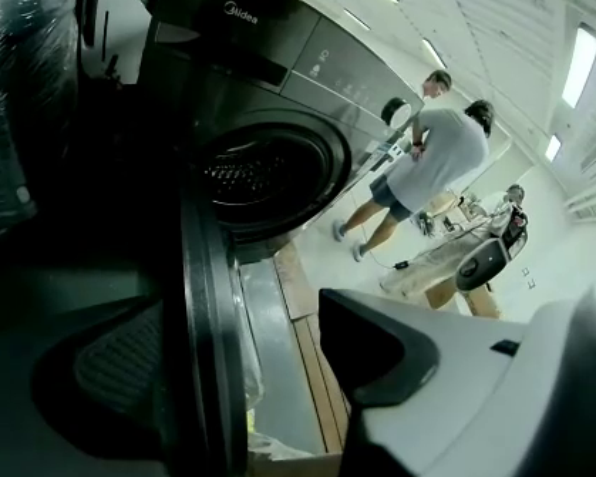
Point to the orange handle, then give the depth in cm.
not in view
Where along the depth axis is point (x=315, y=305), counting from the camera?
~105.0 centimeters
